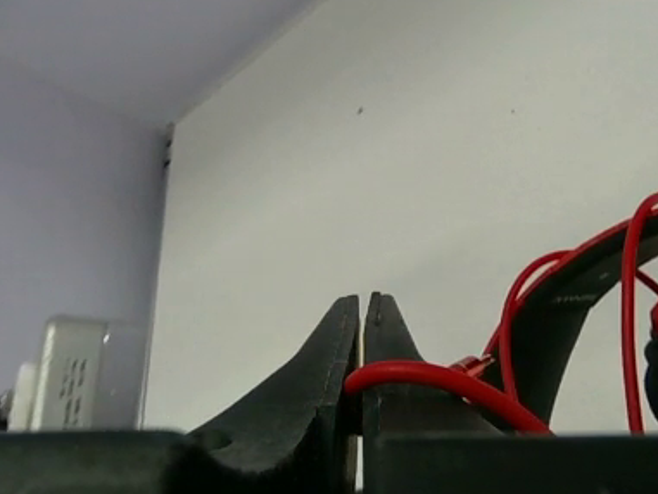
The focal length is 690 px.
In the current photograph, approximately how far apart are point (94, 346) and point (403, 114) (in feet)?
1.239

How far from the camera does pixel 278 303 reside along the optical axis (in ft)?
1.831

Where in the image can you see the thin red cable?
(430,380)

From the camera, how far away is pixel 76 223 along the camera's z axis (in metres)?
0.769

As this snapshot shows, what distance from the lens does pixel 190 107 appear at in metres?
0.827

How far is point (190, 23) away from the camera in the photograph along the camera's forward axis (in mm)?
717

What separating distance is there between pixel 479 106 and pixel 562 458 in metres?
0.447

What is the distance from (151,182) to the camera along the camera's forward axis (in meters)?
0.852

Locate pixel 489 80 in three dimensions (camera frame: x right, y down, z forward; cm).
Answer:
(11.0, -11.4, 45.7)

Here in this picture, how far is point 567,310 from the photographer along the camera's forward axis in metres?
0.211

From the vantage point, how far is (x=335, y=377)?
9.9 centimetres

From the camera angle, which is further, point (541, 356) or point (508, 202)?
point (508, 202)

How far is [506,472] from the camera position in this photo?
3.2 centimetres

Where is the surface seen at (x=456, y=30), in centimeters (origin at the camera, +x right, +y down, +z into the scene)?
(9.5, -16.2, 49.8)

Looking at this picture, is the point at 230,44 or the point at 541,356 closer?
the point at 541,356

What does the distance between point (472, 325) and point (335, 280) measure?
13.7 centimetres

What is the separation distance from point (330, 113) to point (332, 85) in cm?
2.9

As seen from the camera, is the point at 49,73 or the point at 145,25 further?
the point at 49,73
